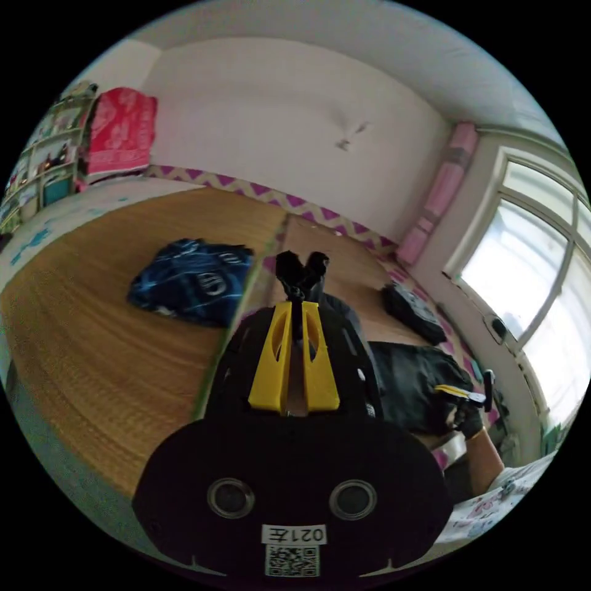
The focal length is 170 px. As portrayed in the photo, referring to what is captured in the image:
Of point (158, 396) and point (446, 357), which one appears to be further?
point (446, 357)

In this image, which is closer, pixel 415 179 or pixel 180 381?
pixel 180 381

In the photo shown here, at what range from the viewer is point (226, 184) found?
172.9 centimetres

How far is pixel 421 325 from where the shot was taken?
845 mm

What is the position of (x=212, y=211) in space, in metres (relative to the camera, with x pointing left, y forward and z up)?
(0.624, 1.068, 0.653)

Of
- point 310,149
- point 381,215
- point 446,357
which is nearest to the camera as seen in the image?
point 446,357

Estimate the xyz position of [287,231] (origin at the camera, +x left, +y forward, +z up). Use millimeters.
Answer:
(84, 1341, 573)

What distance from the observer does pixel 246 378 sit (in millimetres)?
70

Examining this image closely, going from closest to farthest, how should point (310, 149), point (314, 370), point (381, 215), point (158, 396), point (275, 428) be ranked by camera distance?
1. point (275, 428)
2. point (314, 370)
3. point (158, 396)
4. point (310, 149)
5. point (381, 215)

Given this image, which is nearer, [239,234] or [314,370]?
[314,370]

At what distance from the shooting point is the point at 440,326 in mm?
838

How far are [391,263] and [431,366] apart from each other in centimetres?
170.1

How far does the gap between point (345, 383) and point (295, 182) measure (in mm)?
2254

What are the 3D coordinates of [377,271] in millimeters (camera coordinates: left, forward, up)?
(-711, 1461, 271)

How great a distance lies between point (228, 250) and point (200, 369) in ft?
1.577

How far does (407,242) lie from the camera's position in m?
1.973

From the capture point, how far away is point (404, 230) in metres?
2.166

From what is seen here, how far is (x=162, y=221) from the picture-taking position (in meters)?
0.728

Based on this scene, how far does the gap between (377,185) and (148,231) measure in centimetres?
238.2

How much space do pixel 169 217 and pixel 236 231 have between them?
441 millimetres

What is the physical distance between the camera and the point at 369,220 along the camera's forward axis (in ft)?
6.875

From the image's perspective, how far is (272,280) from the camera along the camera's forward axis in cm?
71.6

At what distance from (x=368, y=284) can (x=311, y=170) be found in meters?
1.565
